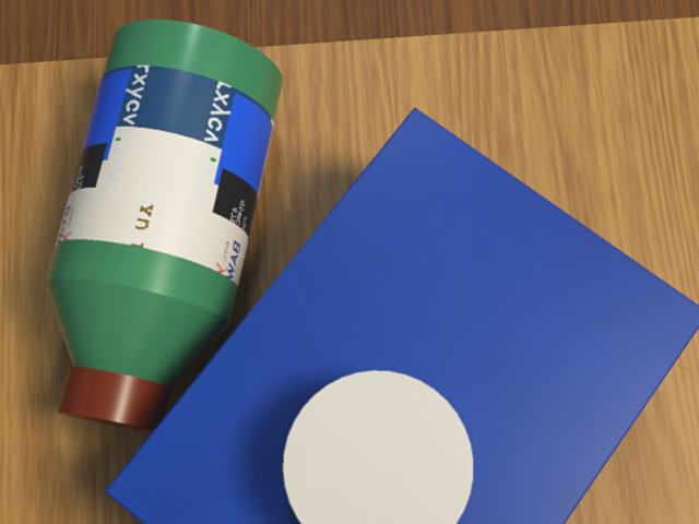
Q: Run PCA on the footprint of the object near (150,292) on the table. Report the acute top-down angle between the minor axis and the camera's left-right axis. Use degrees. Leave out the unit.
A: 12
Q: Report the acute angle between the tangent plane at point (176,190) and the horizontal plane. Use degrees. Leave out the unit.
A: 18
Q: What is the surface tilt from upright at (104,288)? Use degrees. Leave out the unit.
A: 57
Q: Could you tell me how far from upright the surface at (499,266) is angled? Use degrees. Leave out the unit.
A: 90
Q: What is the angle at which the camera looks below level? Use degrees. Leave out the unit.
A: 75
